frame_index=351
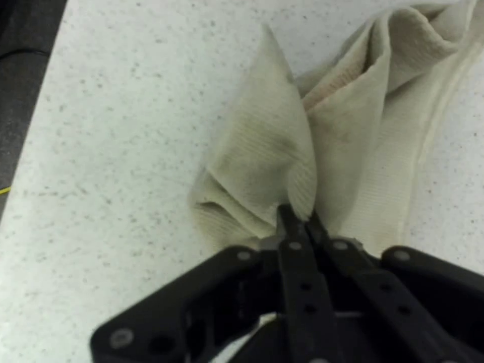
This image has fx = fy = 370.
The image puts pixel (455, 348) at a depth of 7.6cm.
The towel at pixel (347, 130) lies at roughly 16.5cm from the camera.
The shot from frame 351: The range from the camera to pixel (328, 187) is 16.9cm.
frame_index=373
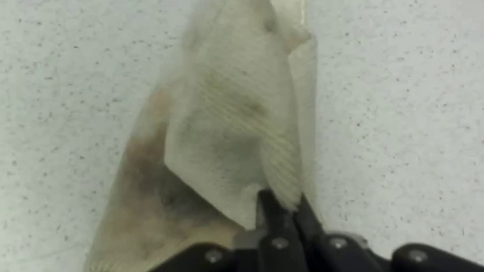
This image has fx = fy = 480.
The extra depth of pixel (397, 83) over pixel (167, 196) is 8.5cm.
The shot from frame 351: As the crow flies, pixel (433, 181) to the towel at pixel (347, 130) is 10.2cm.
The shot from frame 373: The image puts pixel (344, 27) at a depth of 31.2cm.
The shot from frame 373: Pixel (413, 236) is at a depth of 27.1cm.
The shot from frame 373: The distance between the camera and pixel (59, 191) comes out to 22.2cm.
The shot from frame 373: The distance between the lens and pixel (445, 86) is 31.9cm.
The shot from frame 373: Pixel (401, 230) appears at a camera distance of 27.0cm.
